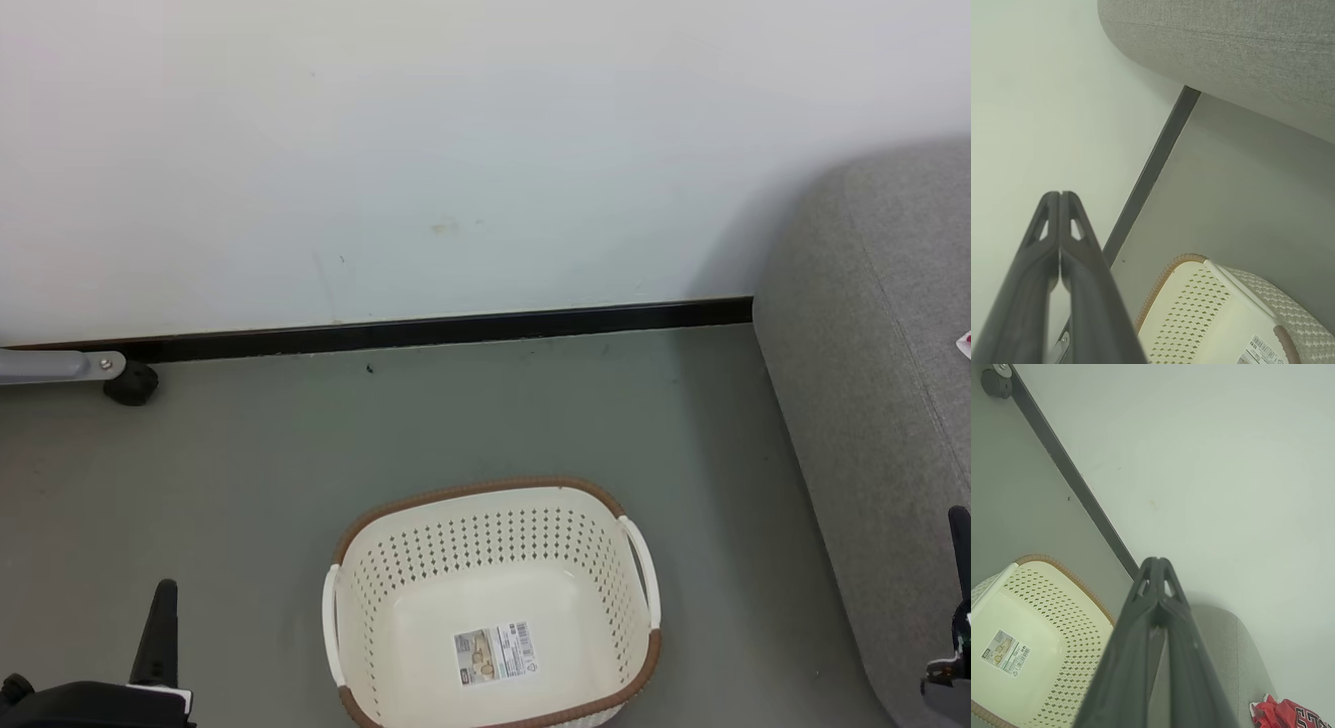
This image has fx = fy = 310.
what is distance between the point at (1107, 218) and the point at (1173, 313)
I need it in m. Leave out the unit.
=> 0.323
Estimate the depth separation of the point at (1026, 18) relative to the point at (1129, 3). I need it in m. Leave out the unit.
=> 0.135
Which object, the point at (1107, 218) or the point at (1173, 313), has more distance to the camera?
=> point at (1107, 218)
